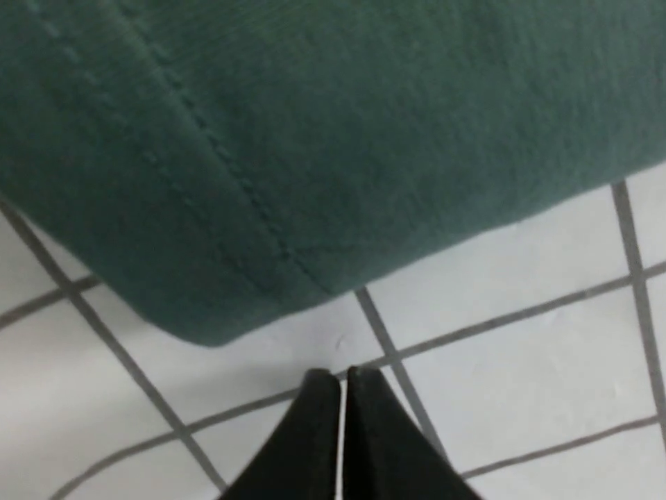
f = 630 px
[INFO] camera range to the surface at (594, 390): 12.9cm
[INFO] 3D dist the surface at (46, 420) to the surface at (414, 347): 7.4cm
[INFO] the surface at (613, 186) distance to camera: 10.6cm
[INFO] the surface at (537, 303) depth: 11.7cm
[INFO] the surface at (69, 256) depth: 10.6cm
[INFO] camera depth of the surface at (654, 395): 12.9cm
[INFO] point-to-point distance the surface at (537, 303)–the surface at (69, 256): 8.4cm
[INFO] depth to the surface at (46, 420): 12.4cm
